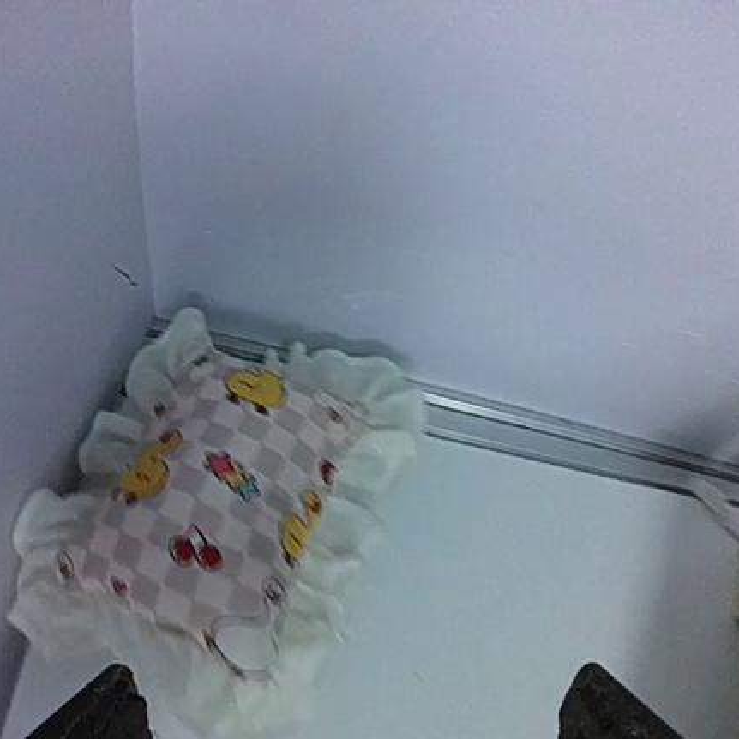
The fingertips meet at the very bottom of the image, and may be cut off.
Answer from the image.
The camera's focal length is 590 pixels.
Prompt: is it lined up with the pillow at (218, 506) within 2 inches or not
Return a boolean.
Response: False

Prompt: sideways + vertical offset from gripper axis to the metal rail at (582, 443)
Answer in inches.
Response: Right: 7.3 inches; down: 5.6 inches.

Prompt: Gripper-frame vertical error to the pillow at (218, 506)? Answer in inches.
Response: Down: 3.5 inches.

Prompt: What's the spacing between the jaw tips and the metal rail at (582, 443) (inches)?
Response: About 16.3 inches.

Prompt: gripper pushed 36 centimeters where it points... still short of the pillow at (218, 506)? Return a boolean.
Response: False

